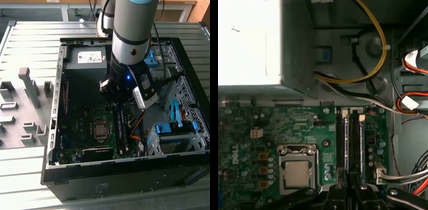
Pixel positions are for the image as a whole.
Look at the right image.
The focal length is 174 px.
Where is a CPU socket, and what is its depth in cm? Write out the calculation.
Position in the image: (297, 172)
Endpoints: (279, 170), (318, 167)
Size in the image = √((318 − 279)² + (170 − 167)²) = 39 px
Real size ≈ 5.0 cm
Depth = focal length × real size ÷ size in the image = 174 × 5.0 ÷ 39 = 22.3 cm
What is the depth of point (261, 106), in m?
0.234
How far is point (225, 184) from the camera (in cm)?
22.8
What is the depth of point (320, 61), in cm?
24.0
